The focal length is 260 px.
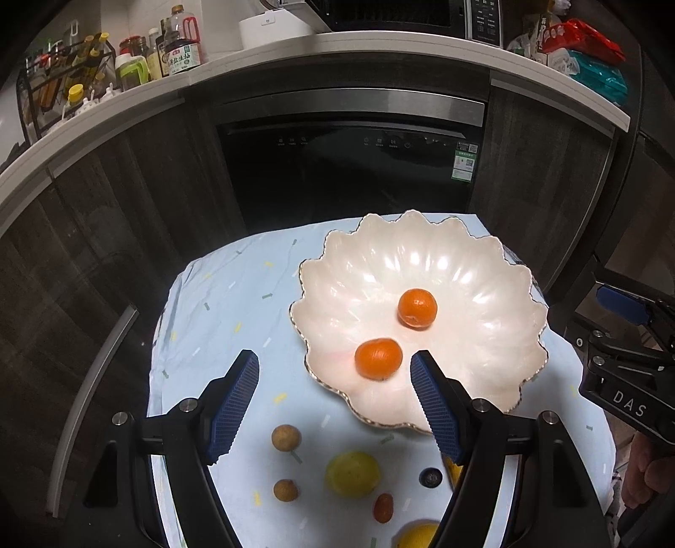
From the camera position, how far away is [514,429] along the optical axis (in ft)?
0.20

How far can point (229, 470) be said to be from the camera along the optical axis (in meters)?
0.19

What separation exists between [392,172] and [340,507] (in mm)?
551

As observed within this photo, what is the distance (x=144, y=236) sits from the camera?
1.396ft

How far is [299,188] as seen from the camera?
0.58 meters

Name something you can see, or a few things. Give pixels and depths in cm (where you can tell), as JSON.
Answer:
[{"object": "cloth-covered table", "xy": [220, 303], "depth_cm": 33.5}, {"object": "dark blueberry", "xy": [430, 476], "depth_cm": 17.7}, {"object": "small red fruit", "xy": [383, 508]}, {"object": "dark oven", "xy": [349, 169], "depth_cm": 51.0}, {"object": "yellow lemon", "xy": [353, 473], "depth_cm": 16.6}, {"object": "white scalloped bowl", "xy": [472, 270], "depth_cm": 31.1}]

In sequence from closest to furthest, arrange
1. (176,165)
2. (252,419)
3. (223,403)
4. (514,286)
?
1. (223,403)
2. (252,419)
3. (514,286)
4. (176,165)

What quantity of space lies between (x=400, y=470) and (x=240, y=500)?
0.16m

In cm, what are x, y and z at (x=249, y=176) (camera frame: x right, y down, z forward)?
(-21.2, -27.8, 58.5)

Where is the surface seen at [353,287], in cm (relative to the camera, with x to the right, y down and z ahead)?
(2.4, 0.0, 32.2)

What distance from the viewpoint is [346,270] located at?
1.051ft

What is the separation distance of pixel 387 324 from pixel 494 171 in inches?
15.42

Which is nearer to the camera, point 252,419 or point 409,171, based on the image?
point 252,419

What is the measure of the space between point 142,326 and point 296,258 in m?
0.39

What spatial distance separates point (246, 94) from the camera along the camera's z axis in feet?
1.35

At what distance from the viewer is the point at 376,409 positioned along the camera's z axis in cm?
19.9

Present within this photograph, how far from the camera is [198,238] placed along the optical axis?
0.59 m

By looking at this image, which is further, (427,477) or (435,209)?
(435,209)
